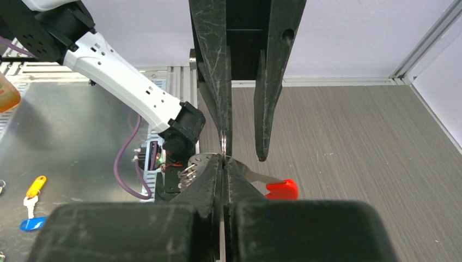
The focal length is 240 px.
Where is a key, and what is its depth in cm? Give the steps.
Pixel: (29, 201)
Endpoints: (30, 198), (30, 218)
Apparent size = 218 - 198 = 20 px
Real size ≈ 4.1 cm
Distance = focal length × real size / apparent size = 240 × 4.1 / 20 = 49.2 cm
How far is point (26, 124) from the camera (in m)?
0.579
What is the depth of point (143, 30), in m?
0.632
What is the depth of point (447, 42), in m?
0.693
